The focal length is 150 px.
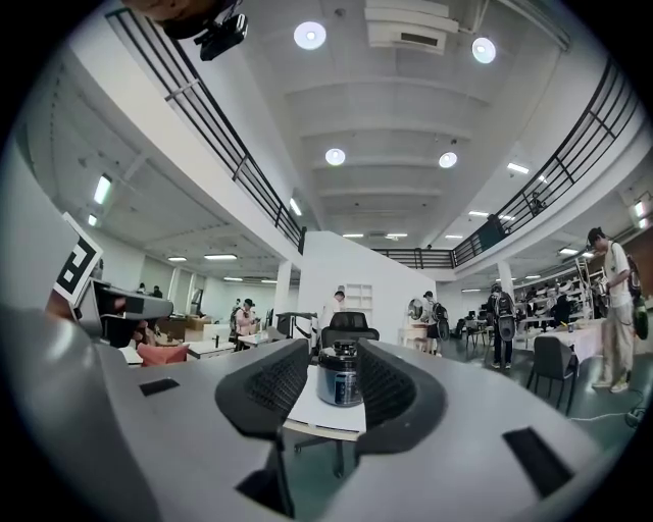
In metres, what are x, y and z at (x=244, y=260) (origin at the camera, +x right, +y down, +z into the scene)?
(-3.046, -0.123, 4.988)

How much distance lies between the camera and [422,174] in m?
5.179

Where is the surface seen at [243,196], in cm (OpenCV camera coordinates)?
(-148.6, -114.9, 227.9)

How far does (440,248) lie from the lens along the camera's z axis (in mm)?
6065

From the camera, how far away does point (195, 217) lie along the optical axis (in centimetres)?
255.4

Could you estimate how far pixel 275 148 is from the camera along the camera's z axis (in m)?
3.638

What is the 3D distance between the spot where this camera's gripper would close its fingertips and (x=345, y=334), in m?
1.399

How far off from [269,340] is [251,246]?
2551 millimetres

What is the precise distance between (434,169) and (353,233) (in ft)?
14.914

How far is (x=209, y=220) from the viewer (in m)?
2.698

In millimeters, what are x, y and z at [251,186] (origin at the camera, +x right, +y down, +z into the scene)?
(-1655, -1623, 2795)

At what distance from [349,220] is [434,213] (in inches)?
161.05

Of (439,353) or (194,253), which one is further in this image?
(194,253)

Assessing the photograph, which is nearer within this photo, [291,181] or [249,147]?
[249,147]

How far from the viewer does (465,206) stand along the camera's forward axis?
184.83 inches

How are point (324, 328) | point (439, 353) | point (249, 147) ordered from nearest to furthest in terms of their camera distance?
point (324, 328) < point (249, 147) < point (439, 353)

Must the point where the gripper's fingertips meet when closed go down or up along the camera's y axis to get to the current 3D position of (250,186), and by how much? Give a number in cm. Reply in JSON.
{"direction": "up", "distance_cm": 166.4}

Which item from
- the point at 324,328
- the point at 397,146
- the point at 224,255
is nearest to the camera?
the point at 324,328

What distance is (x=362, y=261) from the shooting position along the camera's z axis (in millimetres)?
4629

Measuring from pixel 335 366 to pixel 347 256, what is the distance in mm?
4236

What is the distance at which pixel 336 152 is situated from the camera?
3848 mm

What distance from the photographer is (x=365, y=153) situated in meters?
4.799

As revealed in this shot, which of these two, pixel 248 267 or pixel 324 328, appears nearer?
pixel 324 328

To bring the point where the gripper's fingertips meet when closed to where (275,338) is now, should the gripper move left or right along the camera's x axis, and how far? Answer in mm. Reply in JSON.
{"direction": "left", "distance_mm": 1028}

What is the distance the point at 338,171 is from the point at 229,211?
16.165ft

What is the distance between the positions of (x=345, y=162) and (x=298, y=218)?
9.906ft

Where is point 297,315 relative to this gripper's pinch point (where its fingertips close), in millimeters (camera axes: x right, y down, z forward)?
(-707, 1040, 3021)
